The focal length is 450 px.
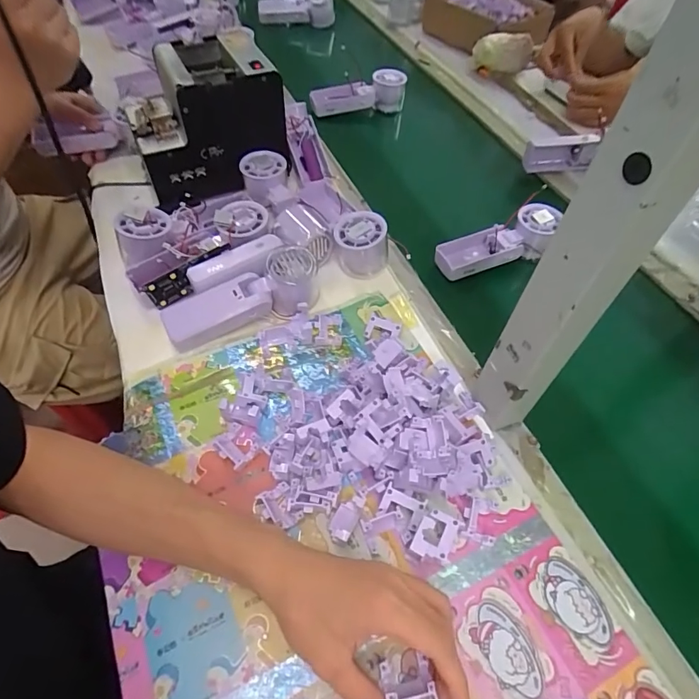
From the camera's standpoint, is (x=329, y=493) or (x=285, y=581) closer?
(x=285, y=581)

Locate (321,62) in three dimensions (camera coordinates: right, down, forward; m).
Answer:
(-0.071, -0.732, 1.152)

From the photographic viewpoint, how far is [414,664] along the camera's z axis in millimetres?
320

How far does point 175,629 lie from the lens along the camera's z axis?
1.075 feet

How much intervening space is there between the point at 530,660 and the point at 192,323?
16.32 inches

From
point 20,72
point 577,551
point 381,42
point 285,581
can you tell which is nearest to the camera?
point 285,581

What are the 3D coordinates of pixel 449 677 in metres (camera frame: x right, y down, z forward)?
(0.061, 0.199, 0.274)

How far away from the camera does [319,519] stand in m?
0.37

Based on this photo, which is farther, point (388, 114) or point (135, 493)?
point (388, 114)

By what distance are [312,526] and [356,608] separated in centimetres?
10.1

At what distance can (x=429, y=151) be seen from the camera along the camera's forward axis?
780mm

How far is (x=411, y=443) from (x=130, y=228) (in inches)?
14.90

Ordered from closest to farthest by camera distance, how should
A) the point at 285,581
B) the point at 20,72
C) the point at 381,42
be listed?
the point at 285,581
the point at 20,72
the point at 381,42

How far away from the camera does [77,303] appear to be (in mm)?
738

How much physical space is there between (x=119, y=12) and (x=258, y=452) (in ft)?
3.66

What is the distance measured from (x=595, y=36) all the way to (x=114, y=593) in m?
0.99

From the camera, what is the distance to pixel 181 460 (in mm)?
399

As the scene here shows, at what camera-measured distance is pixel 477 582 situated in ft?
1.15

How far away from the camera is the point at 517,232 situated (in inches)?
22.76

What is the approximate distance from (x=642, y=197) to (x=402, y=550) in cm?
29.2

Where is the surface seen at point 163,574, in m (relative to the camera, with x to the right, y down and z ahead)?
(-0.144, 0.174, 0.349)

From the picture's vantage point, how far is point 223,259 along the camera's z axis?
0.49m

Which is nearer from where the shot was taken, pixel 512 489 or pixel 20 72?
pixel 512 489
